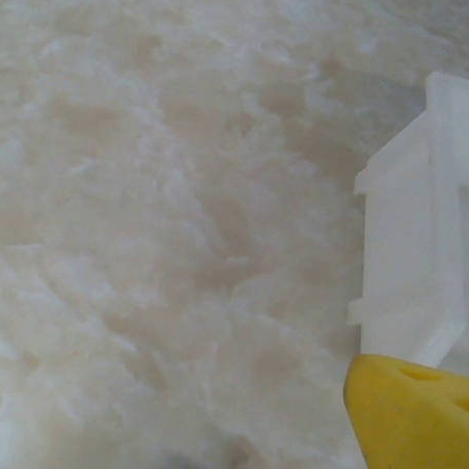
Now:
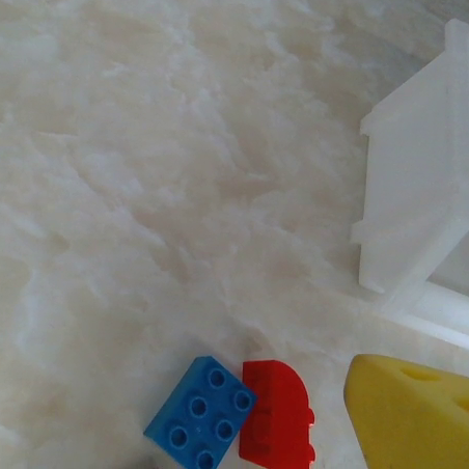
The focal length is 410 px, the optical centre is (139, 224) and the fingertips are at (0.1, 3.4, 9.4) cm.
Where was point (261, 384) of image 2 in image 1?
out of view
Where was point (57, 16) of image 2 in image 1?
[23, 118]
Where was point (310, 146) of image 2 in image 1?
[297, 216]
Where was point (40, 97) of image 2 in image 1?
[8, 207]
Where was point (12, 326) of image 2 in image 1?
out of view
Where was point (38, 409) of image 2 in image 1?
out of view
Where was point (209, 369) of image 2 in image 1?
out of view
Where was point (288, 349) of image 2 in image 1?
[280, 456]
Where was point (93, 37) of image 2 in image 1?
[59, 134]
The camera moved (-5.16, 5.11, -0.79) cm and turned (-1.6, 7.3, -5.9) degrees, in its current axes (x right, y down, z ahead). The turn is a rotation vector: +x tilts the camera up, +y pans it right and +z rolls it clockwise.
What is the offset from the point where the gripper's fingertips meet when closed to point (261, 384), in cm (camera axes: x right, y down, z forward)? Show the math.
Match in image 1: out of view, so can't triangulate
Depth ≈ 20.4 cm
Right of the camera = (x - centre x) · depth / focal length = (261 - 139) · 20.4 / 410 = 6.1 cm
Down from the camera = (y - centre y) · depth / focal length = (384 - 224) · 20.4 / 410 = 8.0 cm
From the fingertips = (right, down, depth) - fingertips = (6.1, 8.0, 20.4) - (0.1, 3.4, 9.4) = (6.0, 4.6, 11.0) cm
If I closed now, would that point be between the fingertips? no
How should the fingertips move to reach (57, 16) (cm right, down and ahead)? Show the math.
Match in image 1: (23, 118)
Lens distortion: small
With the camera's turn undone = (23, 118) rotated by (1.6, -7.3, 5.9) degrees = (-24, 86)
Disparity in x = -24 - 57 = -81 px
Pixels from centre = -24 - 139 = -163 px
Depth = (focal length · move right - pixels from centre · move ahead) / disparity = (410 · (-5.16) - (-163) · (-0.79)) / (-81) = (-2115.6 - 128.77) / (-81) = -2244.37 / (-81) = 27.7 cm
Right of the camera ≈ -5.6 cm
Down from the camera ≈ -14.2 cm
From the fingertips = (right, down, depth) - fingertips = (-5.6, -14.2, 27.7) - (0.1, 3.4, 9.4) = (-5.7, -17.6, 18.3) cm
If I closed now, would that point be between the fingertips? no
